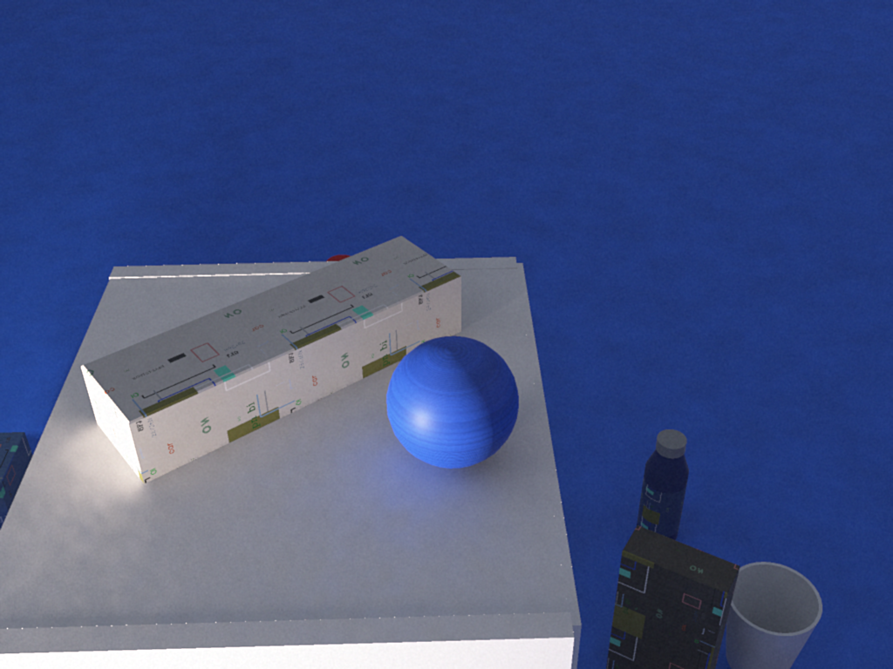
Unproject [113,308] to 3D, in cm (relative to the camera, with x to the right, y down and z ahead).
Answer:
(-17.9, -1.4, 54.3)

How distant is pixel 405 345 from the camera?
500mm

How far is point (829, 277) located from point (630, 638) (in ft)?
2.64

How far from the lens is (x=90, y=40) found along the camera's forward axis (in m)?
2.35

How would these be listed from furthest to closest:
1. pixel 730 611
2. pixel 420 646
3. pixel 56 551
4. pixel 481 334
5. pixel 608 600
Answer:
1. pixel 608 600
2. pixel 730 611
3. pixel 481 334
4. pixel 56 551
5. pixel 420 646

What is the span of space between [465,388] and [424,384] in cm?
1.7

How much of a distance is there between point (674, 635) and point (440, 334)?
0.51 metres

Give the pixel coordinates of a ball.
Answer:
[453, 402]

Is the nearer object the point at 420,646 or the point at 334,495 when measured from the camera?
the point at 420,646

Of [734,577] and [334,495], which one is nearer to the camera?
[334,495]

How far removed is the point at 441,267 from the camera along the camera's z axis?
0.51 metres

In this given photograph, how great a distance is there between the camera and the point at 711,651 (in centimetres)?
88.1

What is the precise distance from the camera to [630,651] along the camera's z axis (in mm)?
938

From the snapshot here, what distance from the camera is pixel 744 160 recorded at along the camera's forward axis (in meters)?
1.83

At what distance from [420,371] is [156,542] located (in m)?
0.13

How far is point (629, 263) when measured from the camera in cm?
155.7

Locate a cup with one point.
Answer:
(771,610)

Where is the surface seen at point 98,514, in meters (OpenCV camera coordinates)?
(-0.145, 0.075, 0.422)

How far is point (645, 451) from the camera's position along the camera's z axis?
1.22m
